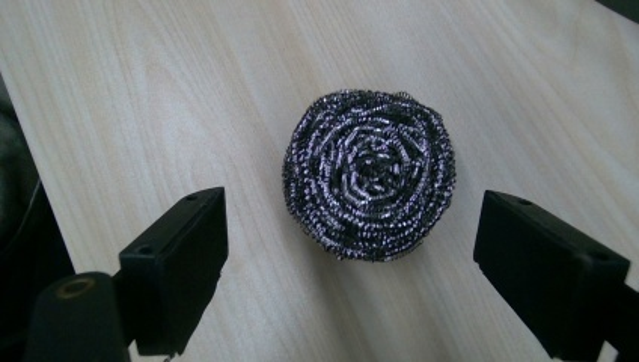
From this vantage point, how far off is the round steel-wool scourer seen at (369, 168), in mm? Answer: Roughly 101 mm.
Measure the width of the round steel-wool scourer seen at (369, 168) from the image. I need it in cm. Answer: The round steel-wool scourer seen at (369, 168): about 5.5 cm.
